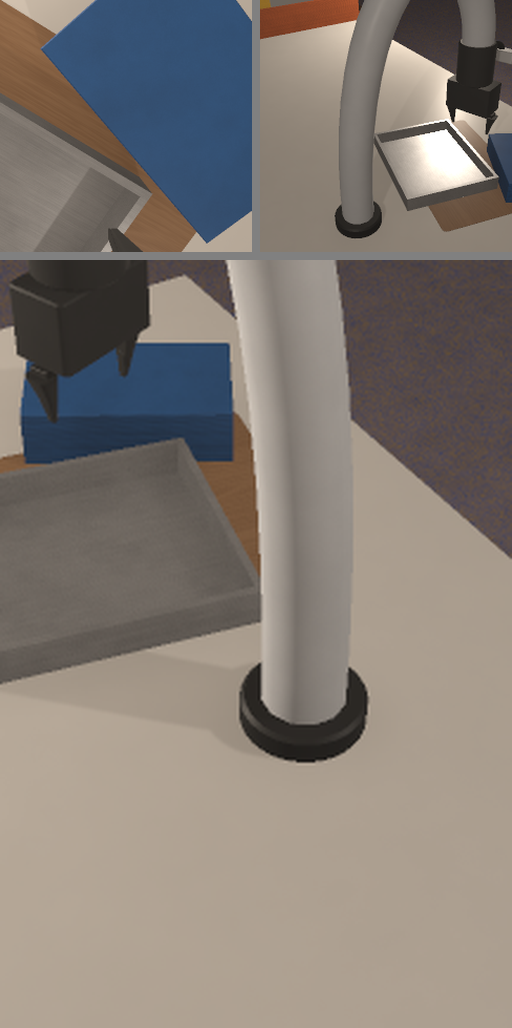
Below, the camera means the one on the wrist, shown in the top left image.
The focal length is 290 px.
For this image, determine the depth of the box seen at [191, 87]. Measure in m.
0.201 m
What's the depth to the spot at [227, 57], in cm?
20.2 cm
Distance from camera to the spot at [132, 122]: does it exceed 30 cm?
no
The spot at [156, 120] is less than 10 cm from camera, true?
no
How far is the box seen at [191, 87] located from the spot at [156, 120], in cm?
3.0 cm
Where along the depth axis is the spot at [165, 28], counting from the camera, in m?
0.188 m
